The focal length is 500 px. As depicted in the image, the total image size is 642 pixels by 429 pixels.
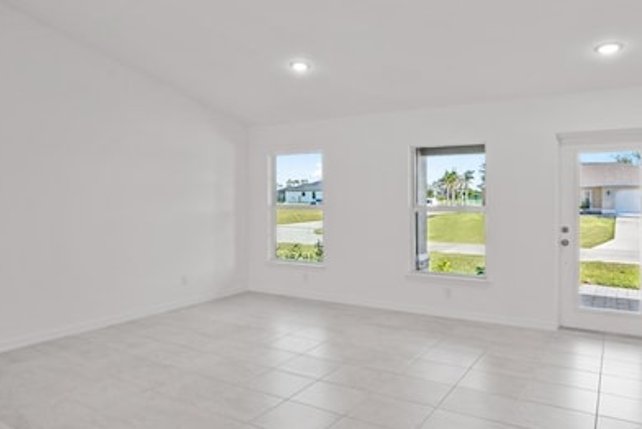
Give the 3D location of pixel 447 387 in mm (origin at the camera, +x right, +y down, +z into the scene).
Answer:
(834, 1154, 3447)

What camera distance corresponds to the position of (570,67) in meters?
4.29

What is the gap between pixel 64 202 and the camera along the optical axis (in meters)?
4.48

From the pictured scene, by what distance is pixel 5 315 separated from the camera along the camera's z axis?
4.03 m

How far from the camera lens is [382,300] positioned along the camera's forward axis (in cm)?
583

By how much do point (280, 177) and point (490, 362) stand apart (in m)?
3.68

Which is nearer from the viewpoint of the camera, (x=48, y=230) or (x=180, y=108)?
(x=48, y=230)

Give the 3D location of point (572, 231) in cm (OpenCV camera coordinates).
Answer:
(236, 16, 496)

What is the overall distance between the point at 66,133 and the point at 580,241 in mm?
4968

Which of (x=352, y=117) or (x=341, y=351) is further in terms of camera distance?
(x=352, y=117)

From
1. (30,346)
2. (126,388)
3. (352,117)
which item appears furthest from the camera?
(352,117)

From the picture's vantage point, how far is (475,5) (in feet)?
11.4

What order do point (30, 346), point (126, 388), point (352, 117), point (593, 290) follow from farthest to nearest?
point (352, 117)
point (593, 290)
point (30, 346)
point (126, 388)

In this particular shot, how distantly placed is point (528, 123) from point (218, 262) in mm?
3874

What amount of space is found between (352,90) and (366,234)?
1.69m

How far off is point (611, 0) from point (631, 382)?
8.29ft

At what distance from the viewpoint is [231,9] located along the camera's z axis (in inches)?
150

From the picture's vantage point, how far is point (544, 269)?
498 cm

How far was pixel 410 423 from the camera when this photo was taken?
2.89 meters

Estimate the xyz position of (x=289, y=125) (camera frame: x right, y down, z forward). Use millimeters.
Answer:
(-433, -1163, 6444)

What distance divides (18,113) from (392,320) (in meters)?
4.07

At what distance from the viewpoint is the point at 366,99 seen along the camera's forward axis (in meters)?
5.41

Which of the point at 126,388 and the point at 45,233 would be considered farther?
the point at 45,233
